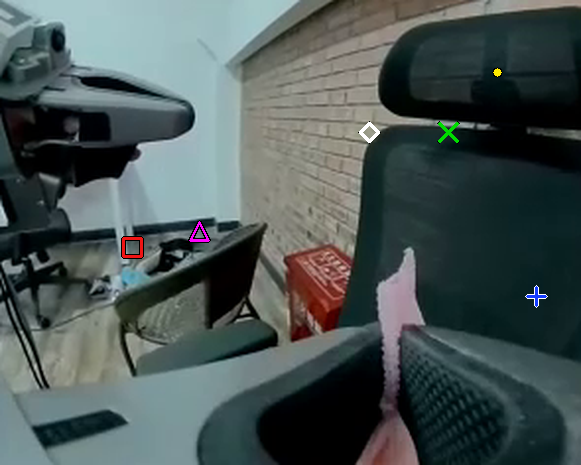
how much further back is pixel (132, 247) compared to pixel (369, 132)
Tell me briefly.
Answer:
67.3 inches more distance.
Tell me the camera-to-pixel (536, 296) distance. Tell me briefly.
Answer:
Maybe 13.5 inches.
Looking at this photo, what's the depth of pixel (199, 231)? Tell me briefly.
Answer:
Depth: 115.0 inches.
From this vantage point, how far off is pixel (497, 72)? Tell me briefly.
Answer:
Approximately 12.2 inches.
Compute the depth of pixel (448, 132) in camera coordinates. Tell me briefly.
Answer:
About 19.1 inches.
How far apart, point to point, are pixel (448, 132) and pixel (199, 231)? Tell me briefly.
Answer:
I get 106.2 inches.
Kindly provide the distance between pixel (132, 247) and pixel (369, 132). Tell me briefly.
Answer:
They're about 93.4 inches apart.
